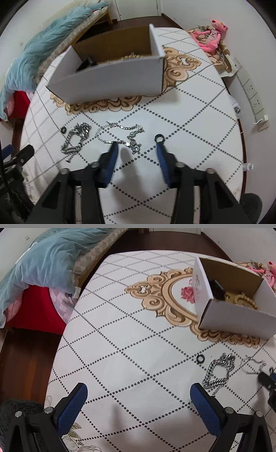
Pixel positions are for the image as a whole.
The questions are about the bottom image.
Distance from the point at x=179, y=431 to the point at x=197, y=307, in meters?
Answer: 0.195 meters.
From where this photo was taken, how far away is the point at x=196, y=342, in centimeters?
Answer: 18.1 centimeters.
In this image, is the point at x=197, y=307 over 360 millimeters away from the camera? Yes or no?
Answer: No.
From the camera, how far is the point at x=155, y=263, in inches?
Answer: 11.5 inches.
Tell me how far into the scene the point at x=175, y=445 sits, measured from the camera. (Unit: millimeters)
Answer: 119 millimeters.
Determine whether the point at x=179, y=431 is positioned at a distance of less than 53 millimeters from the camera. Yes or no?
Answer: No.
